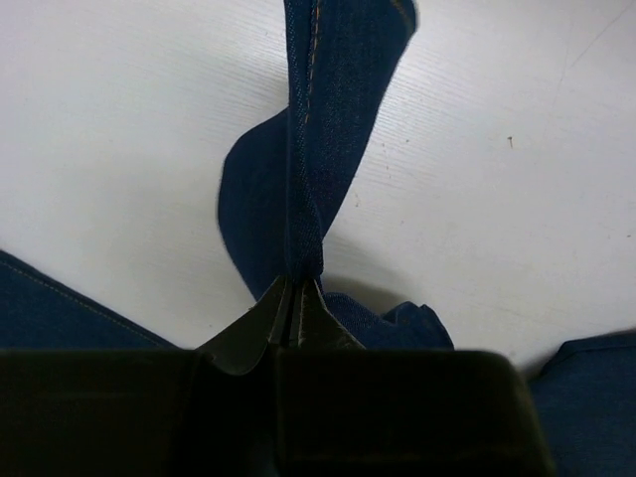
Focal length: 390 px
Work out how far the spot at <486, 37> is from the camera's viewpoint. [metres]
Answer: About 0.308m from the camera.
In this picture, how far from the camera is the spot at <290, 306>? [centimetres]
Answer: I'd estimate 11.1cm.
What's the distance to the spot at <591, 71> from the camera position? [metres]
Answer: About 0.319m from the camera.
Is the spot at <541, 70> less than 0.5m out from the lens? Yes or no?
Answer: Yes.
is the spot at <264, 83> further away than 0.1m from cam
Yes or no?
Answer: Yes.
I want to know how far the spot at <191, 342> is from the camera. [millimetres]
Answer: Roughly 357mm.
